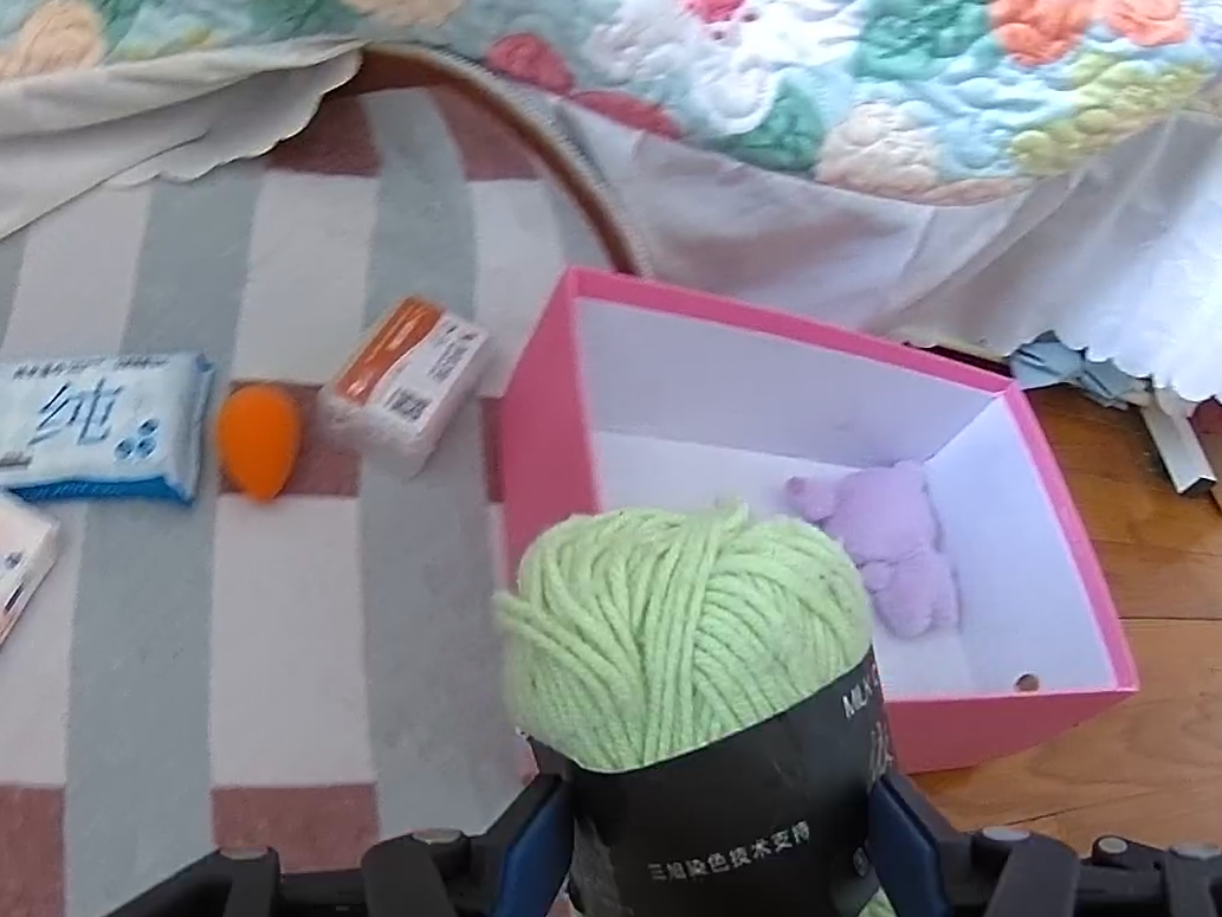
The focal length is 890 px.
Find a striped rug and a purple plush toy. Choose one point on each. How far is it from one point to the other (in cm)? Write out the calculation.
Striped rug: at (115, 808), depth ≈ 28.0 cm
Purple plush toy: at (890, 548), depth ≈ 49.4 cm
Gap in the image plane ≈ 35.1 cm
Depth gap = 49.4 - 28.0 = 21.4 cm
Total distance = sqrt(gap in the image plane^2 + depth gap^2) = sqrt(35.1^2 + 21.4^2) = 41.1 cm
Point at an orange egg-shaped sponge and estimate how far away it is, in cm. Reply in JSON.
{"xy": [259, 441], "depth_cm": 35.1}
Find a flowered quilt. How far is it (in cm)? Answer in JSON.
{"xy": [825, 15], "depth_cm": 35.8}
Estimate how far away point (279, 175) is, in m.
0.414
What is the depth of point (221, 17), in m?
0.314
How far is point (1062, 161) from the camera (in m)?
0.413
